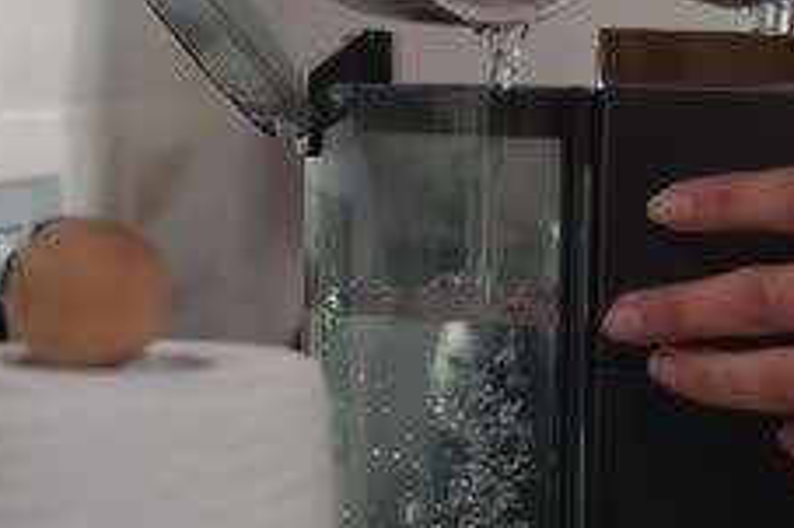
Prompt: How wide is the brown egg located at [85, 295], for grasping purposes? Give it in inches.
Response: 1.7 inches

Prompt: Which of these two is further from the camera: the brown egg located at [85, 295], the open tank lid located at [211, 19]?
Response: the open tank lid

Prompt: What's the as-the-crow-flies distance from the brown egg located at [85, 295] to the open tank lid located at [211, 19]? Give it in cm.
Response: 31.9 centimeters

